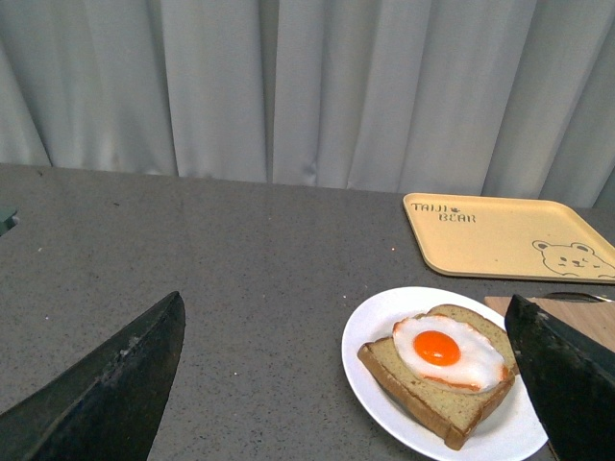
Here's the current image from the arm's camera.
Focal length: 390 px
Taking its longest dimension, the egg slice at (443, 350) measures about 4 inches.
The distance between the lens and the plate at (501, 439) is 13 inches.
Looking through the camera, the egg slice at (443, 350) is about 14 inches away.
